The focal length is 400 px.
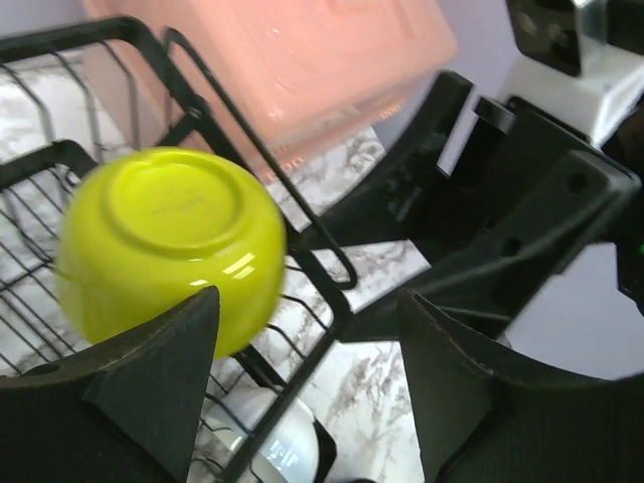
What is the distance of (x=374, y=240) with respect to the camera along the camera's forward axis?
242 mm

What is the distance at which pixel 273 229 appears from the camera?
18.2 centimetres

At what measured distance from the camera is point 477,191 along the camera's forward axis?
0.204 metres

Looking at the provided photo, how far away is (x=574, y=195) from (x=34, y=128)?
1.473ft

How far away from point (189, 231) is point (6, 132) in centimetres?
33.0

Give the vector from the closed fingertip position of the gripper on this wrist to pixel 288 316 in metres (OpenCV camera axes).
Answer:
(-0.041, 0.072, 0.363)

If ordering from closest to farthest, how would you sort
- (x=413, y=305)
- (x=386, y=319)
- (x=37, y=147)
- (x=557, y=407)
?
(x=557, y=407), (x=413, y=305), (x=386, y=319), (x=37, y=147)

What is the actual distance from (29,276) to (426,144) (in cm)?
35.2

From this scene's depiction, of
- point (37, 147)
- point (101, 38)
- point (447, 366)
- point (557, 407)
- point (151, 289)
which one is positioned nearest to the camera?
point (557, 407)

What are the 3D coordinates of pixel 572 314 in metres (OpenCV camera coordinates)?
(0.464, 0.128, 0.735)

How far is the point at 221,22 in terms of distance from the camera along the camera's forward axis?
288 millimetres

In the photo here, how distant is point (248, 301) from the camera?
0.173 metres

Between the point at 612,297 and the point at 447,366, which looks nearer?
the point at 447,366

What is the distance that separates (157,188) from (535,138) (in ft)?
0.546

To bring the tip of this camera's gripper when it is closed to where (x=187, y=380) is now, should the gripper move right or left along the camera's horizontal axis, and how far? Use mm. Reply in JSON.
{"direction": "left", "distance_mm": 33}

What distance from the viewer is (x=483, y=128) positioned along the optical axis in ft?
0.684

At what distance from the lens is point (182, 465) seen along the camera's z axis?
0.362ft

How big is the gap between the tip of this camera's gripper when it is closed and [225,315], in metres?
0.042

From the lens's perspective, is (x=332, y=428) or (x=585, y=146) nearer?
(x=585, y=146)

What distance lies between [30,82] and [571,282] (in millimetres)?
832

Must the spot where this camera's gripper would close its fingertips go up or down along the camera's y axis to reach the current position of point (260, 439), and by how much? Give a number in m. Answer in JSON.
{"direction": "down", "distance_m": 0.074}

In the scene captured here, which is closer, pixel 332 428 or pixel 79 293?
pixel 79 293

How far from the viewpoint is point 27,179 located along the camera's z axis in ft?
1.182

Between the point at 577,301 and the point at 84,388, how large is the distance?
32.48 inches

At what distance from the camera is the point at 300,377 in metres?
0.208

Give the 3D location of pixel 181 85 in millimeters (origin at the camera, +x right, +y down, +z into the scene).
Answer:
(-79, -88, 214)

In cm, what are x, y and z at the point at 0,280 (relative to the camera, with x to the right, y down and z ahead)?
(-27.6, 2.9, 33.1)
